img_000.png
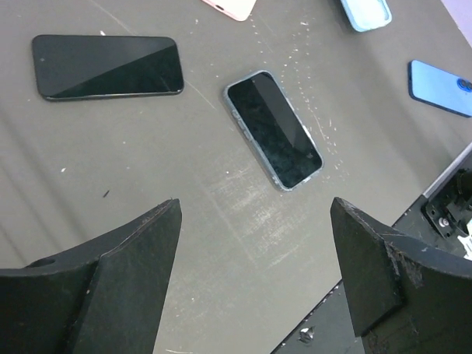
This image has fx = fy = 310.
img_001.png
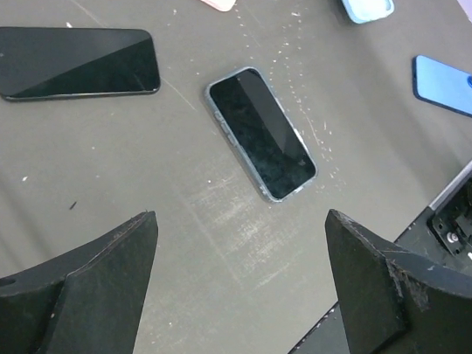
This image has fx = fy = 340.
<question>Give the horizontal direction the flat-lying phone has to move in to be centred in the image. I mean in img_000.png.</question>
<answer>right</answer>
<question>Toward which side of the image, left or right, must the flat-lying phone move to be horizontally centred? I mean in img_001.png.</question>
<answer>right</answer>
